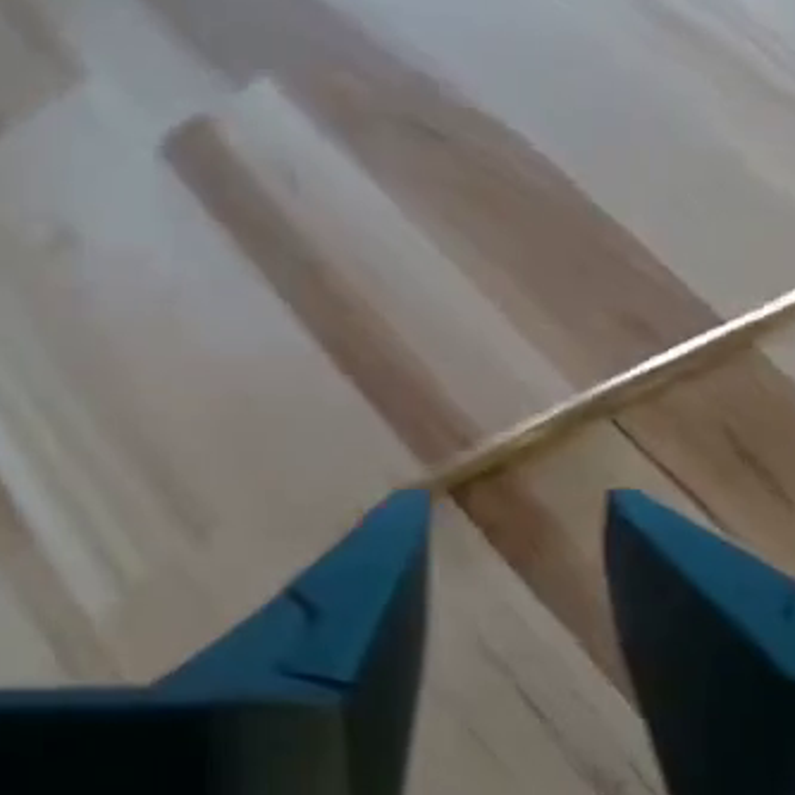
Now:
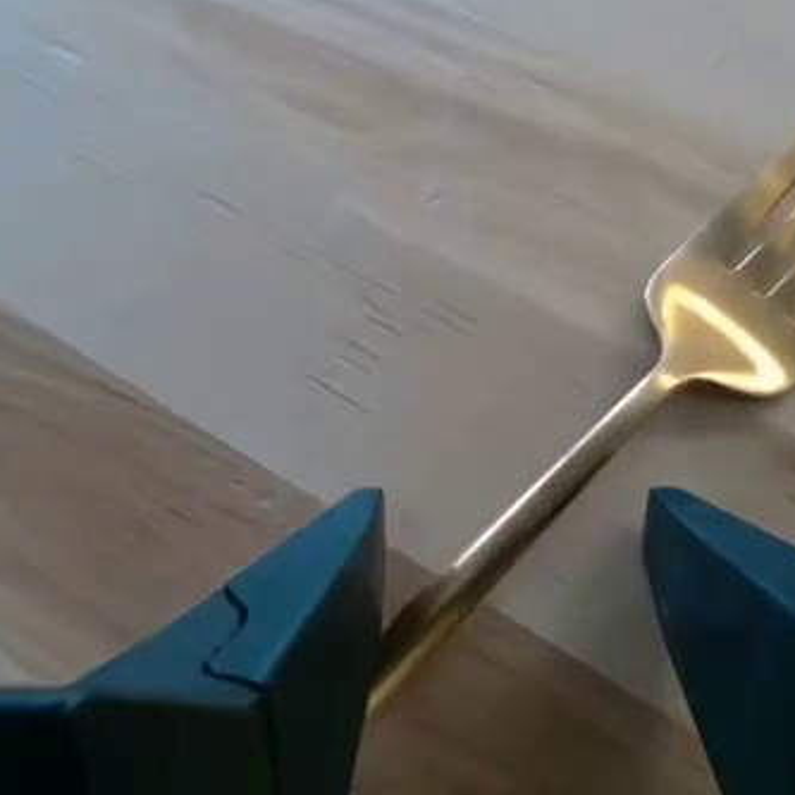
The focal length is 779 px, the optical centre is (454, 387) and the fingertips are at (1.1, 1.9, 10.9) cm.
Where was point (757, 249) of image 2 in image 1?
out of view
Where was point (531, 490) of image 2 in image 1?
[775, 305]
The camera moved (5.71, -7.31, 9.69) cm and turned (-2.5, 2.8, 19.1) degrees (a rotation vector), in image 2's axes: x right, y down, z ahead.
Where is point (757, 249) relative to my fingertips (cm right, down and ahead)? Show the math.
Match in image 1: out of view, so can't triangulate
Depth ≈ 11.9 cm
Right of the camera = (x − centre x) × depth / focal length = (757 − 454) × 11.9 / 779 = 4.6 cm
Down from the camera = (y − centre y) × depth / focal length = (249 − 387) × 11.9 / 779 = -2.1 cm
From the fingertips = (right, down, depth) − fingertips = (4.6, -2.1, 11.9) − (1.1, 1.9, 10.9) = (3.5, -4.0, 1.0) cm
Between the fingers? no
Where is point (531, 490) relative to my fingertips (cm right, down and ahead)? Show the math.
Match in image 1: (775, 305)
Lens distortion: small
Corrected for the turn = (775, 305) rotated by (2.5, -2.8, -19.1) degrees = (685, 179)
Parallax in y = 179 − 490 = -311 px
Pixels from centre = 179 − 387 = -208 px
Depth = (focal length × move down − pixels from centre × move ahead) / parallax = (779 × (-7.31) − (-208) × 9.69) / (-311) = (-5694.49 − (-2015.52)) / (-311) = -3678.97 / (-311) = 11.8 cm
Right of the camera = (x − centre x) × depth / focal length = (531 − 454) × 11.8 / 779 = 1.2 cm
Down from the camera = (y − centre y) × depth / focal length = (490 − 387) × 11.8 / 779 = 1.6 cm
From the fingertips = (right, down, depth) − fingertips = (1.2, 1.6, 11.8) − (1.1, 1.9, 10.9) = (0.1, -0.3, 0.9) cm
Between the fingers? maybe
